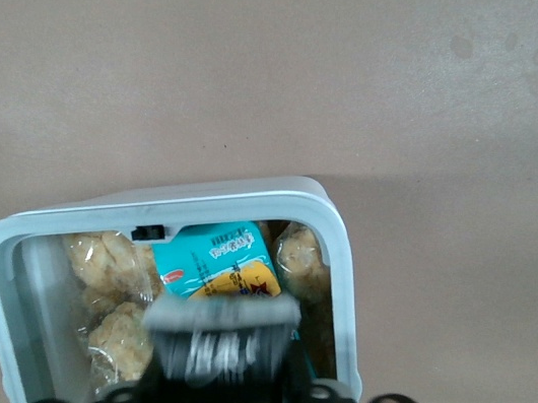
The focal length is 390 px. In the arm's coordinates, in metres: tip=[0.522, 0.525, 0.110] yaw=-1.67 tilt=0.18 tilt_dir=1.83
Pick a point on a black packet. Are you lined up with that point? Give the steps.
Black packet: pixel (220, 337)
Where the gripper would land: (230, 359)
Gap right in the image: about 0.003 m
Gap up in the image: about 0.022 m
Image right, in the arm's axes = (cos(yaw), sin(yaw)) = (cos(-1.67), sin(-1.67)) = (-0.099, -0.995)
Image up, in the arm's axes = (-sin(yaw), cos(yaw)) = (0.995, -0.099)
Move = gap right * image right + gap up * image up = 0.003 * (-0.099, -0.995) + 0.022 * (0.995, -0.099) = (0.022, -0.005) m
New position = tip + move = (0.522, 0.525) + (0.022, -0.005) = (0.544, 0.520) m
Distance to move = sqrt(0.022^2 + (-0.005)^2) = 0.023 m
Lined up (within 0.02 m)? 0.023 >= 0.02, so no
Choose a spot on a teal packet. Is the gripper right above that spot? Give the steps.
Teal packet: pixel (222, 260)
Where the gripper would land: (230, 359)
Gap right in the image: about -0.002 m
Gap up in the image: about 0.043 m
Image right, in the arm's axes = (cos(yaw), sin(yaw)) = (cos(-1.67), sin(-1.67)) = (-0.099, -0.995)
Image up, in the arm's axes = (-sin(yaw), cos(yaw)) = (0.995, -0.099)
Move = gap right * image right + gap up * image up = -0.002 * (-0.099, -0.995) + 0.043 * (0.995, -0.099) = (0.043, -0.002) m
New position = tip + move = (0.522, 0.525) + (0.043, -0.002) = (0.565, 0.523) m
Distance to move = sqrt(0.043^2 + (-0.002)^2) = 0.043 m
Lined up (within 0.02 m)? 0.043 >= 0.02, so no
